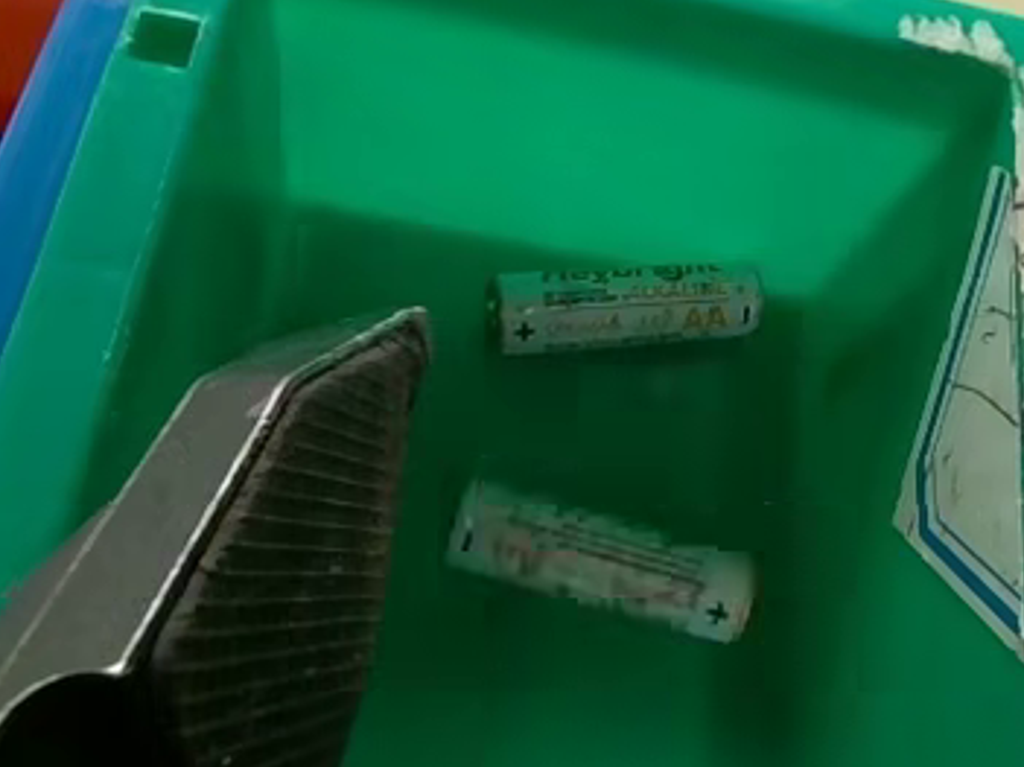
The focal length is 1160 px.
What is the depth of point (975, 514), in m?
0.144
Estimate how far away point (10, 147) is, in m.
0.133
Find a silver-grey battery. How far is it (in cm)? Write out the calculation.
Position in the image: (608, 307)
Opposite edges: (491, 316), (762, 299)
Size in the image = sqrt((762 - 491)**2 + (316 - 299)**2) = 272 px
True size ~ 4.9 cm
Depth = focal length * true size / size in the image = 1160 * 4.9 / 272 = 20.9 cm
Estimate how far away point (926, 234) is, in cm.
17.5
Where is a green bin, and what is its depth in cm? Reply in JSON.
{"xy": [395, 88], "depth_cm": 16.8}
